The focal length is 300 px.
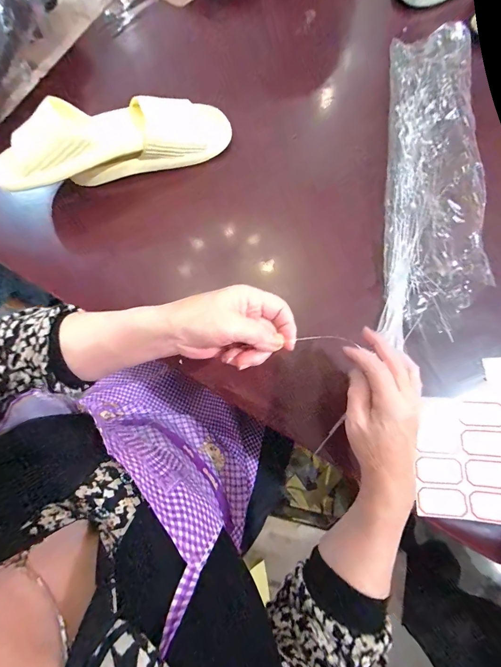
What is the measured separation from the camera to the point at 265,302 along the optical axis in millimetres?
276

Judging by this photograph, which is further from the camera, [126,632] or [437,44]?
[437,44]

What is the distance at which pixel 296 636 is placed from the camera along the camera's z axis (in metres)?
0.28

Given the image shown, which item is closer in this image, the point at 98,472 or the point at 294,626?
the point at 98,472

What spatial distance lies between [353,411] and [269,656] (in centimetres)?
19.3

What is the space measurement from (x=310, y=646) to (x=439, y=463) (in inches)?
9.20

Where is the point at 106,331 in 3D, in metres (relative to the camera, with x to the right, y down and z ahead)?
(-0.136, -0.001, 0.283)

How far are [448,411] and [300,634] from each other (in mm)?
288

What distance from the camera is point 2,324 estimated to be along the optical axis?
29.9 cm

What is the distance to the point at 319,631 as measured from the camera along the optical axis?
0.27 metres

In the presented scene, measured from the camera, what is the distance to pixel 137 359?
30.8cm

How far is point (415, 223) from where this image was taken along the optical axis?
41.3cm

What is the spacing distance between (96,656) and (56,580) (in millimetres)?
60

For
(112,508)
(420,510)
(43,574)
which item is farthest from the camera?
(420,510)

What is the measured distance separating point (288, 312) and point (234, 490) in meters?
0.37

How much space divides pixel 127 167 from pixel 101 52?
329 millimetres

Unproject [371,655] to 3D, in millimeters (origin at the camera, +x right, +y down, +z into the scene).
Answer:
(109, 290, 267)

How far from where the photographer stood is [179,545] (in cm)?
23.1

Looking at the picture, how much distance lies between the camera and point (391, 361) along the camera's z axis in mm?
287

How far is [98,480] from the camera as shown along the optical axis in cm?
24.1

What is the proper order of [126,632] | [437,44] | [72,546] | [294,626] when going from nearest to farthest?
[126,632] < [72,546] < [294,626] < [437,44]

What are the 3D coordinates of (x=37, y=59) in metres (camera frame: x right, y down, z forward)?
(-0.376, -0.482, 0.530)

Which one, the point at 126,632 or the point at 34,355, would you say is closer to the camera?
the point at 126,632
